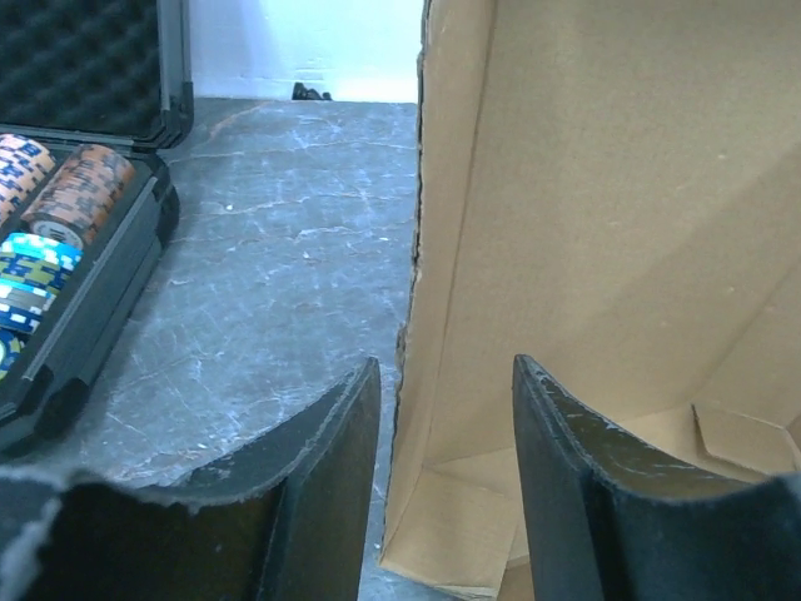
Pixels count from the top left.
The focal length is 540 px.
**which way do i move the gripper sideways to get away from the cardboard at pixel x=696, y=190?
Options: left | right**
left

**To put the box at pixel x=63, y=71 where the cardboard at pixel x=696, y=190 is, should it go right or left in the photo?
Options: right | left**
right

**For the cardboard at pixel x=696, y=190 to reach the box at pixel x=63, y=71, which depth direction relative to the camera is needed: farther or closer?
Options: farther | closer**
farther

